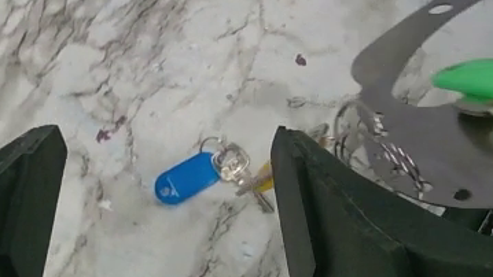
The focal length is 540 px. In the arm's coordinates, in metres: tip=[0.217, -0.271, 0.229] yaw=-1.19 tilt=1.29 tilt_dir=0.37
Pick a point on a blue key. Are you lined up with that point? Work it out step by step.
Blue key: pixel (194, 174)
Where the gripper would land if lowered straight down: (159, 235)
Error right in the image ≈ 0.022 m
Error up in the image ≈ 0.038 m
Image right, in the arm's axes = (cos(yaw), sin(yaw)) = (cos(-1.19), sin(-1.19)) = (0.372, -0.928)
Image up, in the arm's axes = (-sin(yaw), cos(yaw)) = (0.928, 0.372)
Move = error right × image right + error up × image up = 0.022 × (0.372, -0.928) + 0.038 × (0.928, 0.372) = (0.043, -0.006) m
Goal = tip + move = (0.217, -0.271) + (0.043, -0.006) = (0.260, -0.277) m
Distance to move = √(0.043² + (-0.006)²) = 0.043 m
Lined up (within 0.02 m)? 0.043 ≥ 0.02, so no
